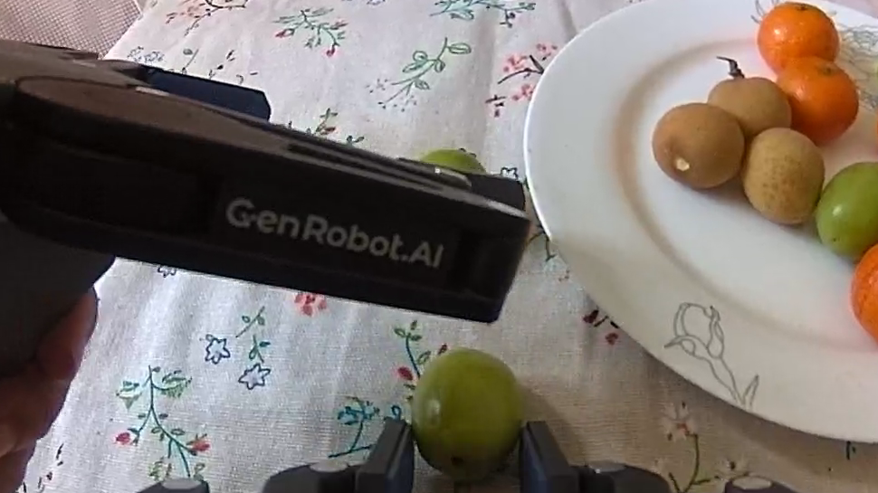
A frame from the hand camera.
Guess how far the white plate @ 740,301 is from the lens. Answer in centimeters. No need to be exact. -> approx. 18 centimeters
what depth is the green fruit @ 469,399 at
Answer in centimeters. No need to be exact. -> approx. 14 centimeters
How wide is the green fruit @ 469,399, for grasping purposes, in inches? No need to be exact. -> approx. 1 inch
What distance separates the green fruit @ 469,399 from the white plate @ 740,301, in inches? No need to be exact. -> approx. 4 inches
